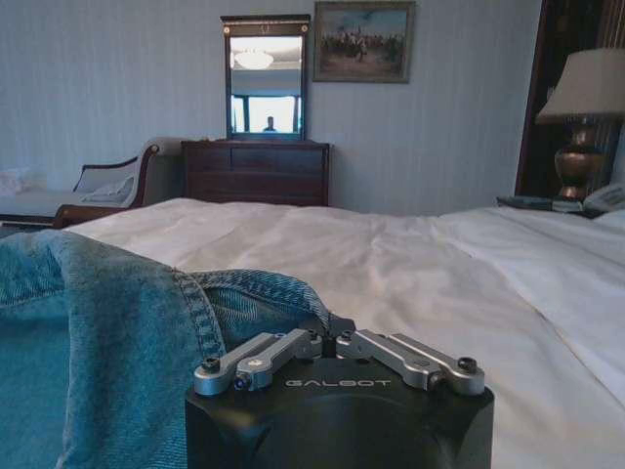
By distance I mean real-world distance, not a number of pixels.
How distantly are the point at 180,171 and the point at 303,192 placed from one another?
3.650 ft

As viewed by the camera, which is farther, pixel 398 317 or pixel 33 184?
pixel 33 184

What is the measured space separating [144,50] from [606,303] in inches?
149.53

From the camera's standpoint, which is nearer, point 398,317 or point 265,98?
point 398,317

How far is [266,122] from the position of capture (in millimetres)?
3334

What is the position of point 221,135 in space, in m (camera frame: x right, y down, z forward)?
(-0.778, -0.907, 3.426)

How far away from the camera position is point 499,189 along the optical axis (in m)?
3.262

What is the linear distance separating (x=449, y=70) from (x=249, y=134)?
5.754 ft

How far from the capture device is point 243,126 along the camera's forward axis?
11.007ft

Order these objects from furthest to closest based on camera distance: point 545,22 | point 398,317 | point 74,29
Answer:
point 74,29 > point 545,22 > point 398,317

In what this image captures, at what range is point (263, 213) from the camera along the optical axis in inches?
51.03

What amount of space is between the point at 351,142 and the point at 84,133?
2495 mm

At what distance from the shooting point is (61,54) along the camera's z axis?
11.262 feet

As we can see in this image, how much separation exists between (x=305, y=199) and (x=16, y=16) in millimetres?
3122

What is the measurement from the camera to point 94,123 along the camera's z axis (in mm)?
3538

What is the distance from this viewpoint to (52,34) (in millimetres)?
3400

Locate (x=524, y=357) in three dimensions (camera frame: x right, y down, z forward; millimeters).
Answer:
(248, 138, 433)

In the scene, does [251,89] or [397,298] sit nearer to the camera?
[397,298]

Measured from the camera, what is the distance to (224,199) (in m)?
3.055

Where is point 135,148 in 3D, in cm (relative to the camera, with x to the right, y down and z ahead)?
(-160.6, -82.2, 353.9)

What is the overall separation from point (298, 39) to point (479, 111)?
1620 mm

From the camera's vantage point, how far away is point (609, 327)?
0.449 metres

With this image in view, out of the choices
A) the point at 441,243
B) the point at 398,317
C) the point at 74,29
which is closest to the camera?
the point at 398,317
